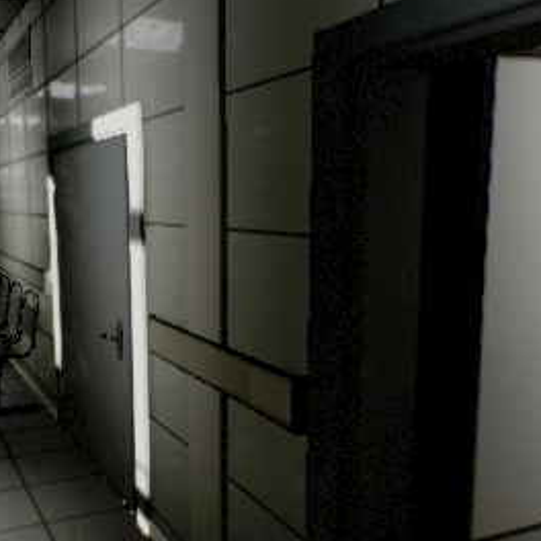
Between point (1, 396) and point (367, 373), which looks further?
point (1, 396)

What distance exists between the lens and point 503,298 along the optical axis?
2.20 m

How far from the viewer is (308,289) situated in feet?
6.80

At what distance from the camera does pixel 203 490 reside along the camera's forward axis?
271 centimetres

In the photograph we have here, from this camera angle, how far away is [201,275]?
2.61m

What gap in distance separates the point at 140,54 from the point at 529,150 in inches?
69.4

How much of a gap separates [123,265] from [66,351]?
4.83ft

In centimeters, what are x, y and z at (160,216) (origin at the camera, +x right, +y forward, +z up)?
(-52, 299, 25)

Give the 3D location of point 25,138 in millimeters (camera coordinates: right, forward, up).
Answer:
(-2119, 5365, 1143)

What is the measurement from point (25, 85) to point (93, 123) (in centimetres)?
193

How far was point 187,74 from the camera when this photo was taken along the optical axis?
2.61 metres

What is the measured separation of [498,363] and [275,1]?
4.33 ft

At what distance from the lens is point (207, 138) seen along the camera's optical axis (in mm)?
2495

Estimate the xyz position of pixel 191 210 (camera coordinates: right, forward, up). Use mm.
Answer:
(-337, 2649, 242)

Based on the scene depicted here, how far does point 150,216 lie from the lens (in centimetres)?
309

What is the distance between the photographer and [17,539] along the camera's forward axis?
3.15m

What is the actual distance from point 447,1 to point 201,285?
1396 mm

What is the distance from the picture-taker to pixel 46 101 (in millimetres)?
4673

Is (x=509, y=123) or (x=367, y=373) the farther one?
(x=509, y=123)

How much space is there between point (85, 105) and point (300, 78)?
7.30ft

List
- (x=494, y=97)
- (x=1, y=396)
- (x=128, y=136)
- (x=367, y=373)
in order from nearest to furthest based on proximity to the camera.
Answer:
(x=367, y=373)
(x=494, y=97)
(x=128, y=136)
(x=1, y=396)

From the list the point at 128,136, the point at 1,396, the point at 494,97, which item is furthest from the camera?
the point at 1,396
